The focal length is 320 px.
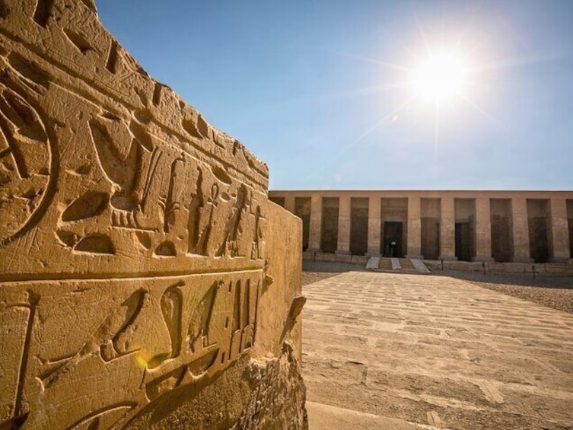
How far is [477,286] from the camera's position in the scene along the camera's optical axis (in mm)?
10295

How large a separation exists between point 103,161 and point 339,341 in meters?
3.56

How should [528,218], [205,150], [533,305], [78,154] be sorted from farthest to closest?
[528,218], [533,305], [205,150], [78,154]

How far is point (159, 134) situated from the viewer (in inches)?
39.5

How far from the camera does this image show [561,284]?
1184 centimetres

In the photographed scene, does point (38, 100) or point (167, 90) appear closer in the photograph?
point (38, 100)

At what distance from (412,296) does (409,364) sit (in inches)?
190

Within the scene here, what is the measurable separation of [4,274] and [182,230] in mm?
482

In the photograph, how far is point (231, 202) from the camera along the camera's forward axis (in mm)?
1371

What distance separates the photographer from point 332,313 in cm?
526

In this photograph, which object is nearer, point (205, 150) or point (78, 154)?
point (78, 154)

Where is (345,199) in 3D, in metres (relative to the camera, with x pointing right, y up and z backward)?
(4.08, 1.11, -22.36)

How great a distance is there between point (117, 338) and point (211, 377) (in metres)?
0.56

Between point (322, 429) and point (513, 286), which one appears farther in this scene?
point (513, 286)

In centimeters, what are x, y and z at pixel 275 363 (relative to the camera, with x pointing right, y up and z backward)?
(-6, -85, -186)

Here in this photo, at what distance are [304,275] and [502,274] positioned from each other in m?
11.0

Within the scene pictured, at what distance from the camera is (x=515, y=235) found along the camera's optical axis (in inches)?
757

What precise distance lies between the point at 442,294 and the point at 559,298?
2.85 m

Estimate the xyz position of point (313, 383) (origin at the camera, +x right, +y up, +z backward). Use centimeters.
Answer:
(23, -142, -271)

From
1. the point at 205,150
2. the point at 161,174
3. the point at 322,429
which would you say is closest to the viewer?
the point at 161,174

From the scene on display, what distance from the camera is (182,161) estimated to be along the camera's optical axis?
3.53 ft

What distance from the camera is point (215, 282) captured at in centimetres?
125

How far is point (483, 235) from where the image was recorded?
19505 millimetres
